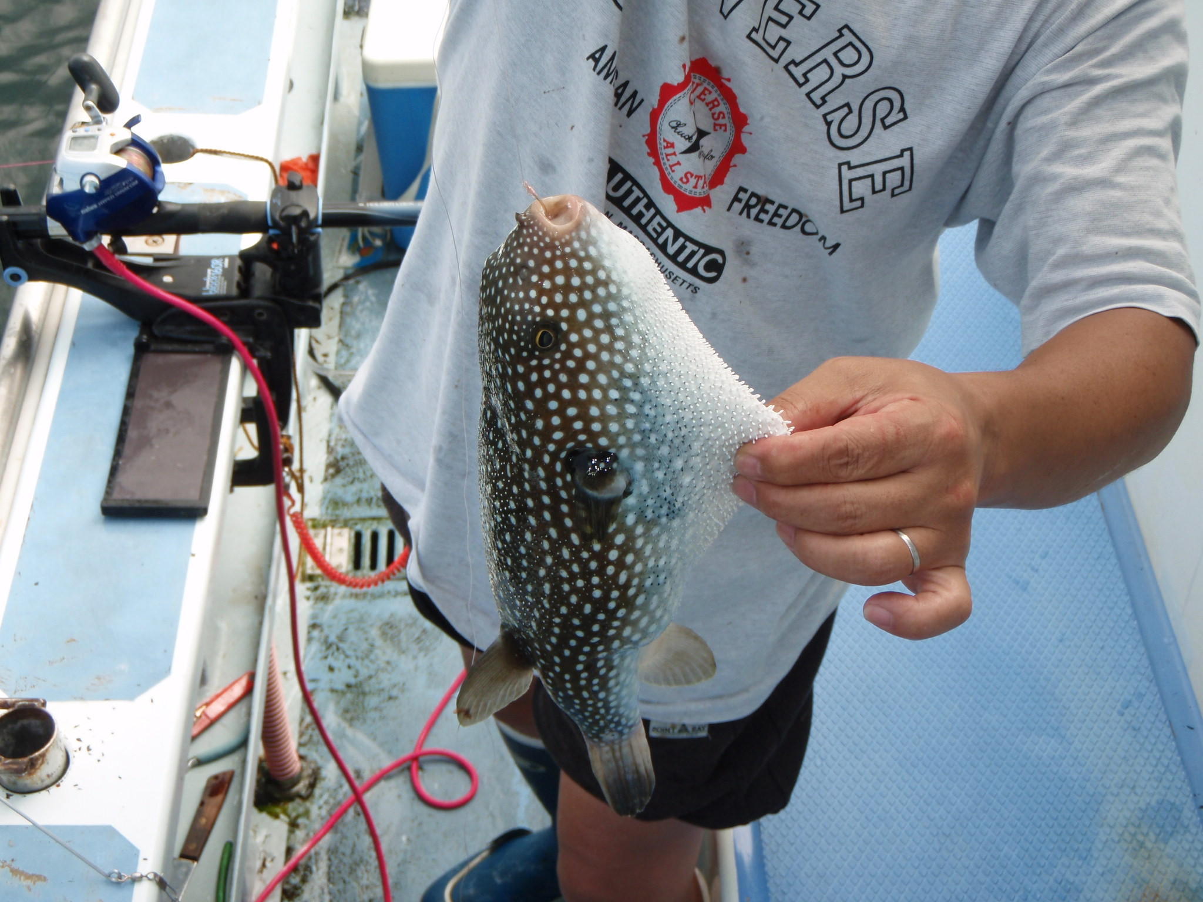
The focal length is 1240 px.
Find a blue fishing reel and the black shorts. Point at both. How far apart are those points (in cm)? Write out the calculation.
Blue fishing reel: at (101, 166), depth ≈ 100.5 cm
Black shorts: at (691, 765), depth ≈ 91.2 cm
Gap across the image ≈ 66.2 cm
Depth gap = 100.5 − 91.2 = 9.3 cm
Straight-line distance = √(gap across the image² + depth gap²) = √(66.2² + 9.3²) = 66.9 cm
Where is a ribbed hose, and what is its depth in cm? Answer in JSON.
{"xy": [278, 729], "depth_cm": 124.7}
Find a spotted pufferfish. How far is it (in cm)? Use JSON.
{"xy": [597, 481], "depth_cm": 65.4}
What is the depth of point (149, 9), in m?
1.384
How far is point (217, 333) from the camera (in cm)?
115.1
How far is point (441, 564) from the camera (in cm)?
87.0
